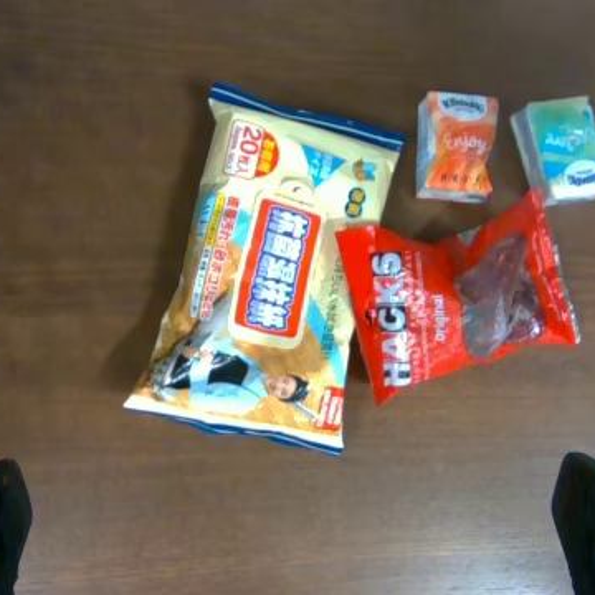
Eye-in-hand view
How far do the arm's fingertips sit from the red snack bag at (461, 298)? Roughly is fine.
Approximately 28 cm.
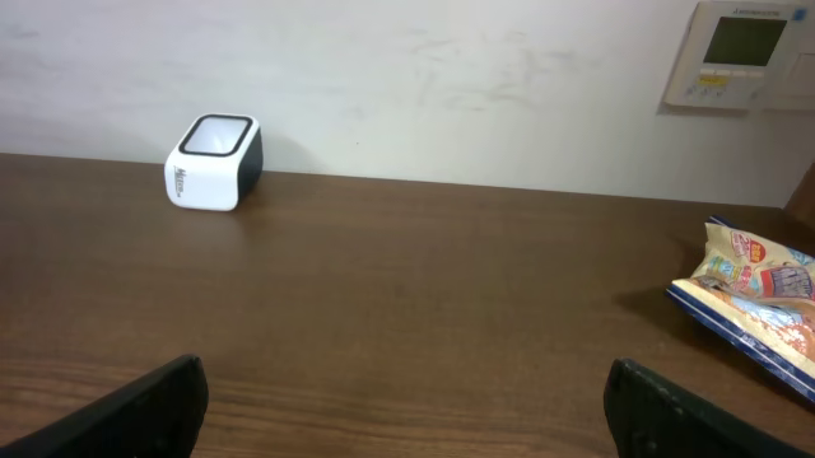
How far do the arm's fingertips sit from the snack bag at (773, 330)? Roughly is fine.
Approximately 35 cm.
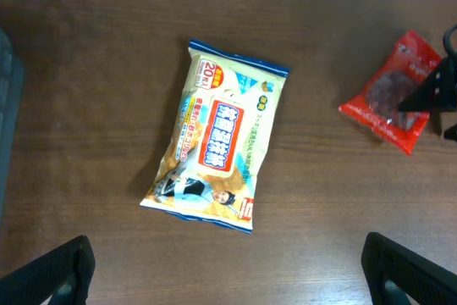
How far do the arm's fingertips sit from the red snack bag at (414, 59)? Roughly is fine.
Approximately 44 cm.
